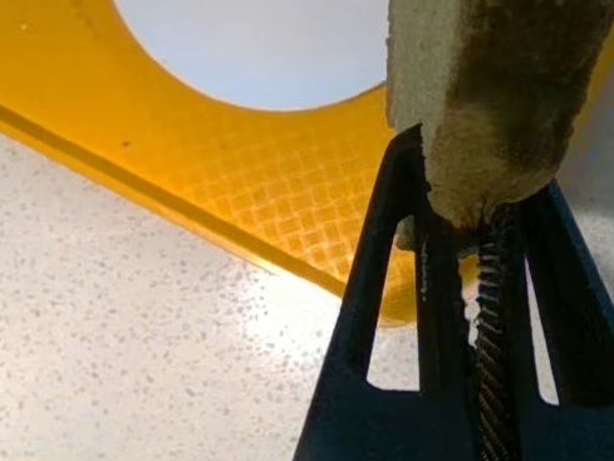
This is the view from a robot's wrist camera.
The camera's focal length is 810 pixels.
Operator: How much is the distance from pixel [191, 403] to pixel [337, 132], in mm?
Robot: 171 mm
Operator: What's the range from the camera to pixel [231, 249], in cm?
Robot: 44.3 cm
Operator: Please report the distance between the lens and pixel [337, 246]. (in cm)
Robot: 43.8 cm
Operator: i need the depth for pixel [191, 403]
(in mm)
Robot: 464 mm
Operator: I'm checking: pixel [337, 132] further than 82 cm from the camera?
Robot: No
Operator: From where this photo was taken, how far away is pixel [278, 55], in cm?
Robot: 40.3 cm
